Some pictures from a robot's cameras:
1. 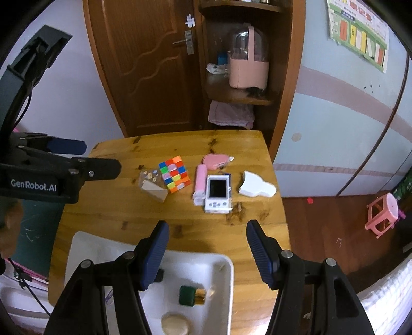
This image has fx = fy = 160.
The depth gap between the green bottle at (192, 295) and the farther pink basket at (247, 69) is 0.329 m.
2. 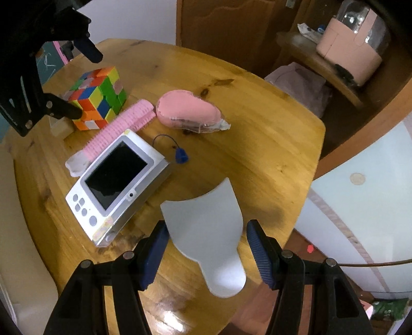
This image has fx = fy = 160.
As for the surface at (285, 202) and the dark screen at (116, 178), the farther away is the surface at (285, 202).
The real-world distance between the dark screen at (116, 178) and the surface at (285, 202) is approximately 0.152 m.
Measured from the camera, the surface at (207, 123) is 0.147 m away.
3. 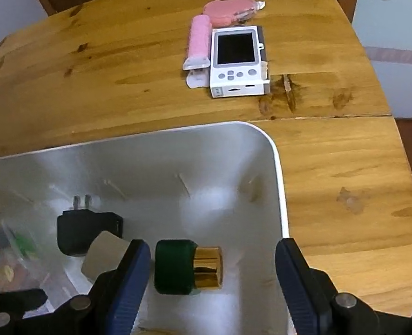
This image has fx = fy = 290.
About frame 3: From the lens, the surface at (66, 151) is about 0.184 m away.
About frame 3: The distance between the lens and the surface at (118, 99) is 0.309 m.
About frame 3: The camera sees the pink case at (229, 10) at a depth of 0.323 m.
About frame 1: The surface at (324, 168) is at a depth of 0.790 m.
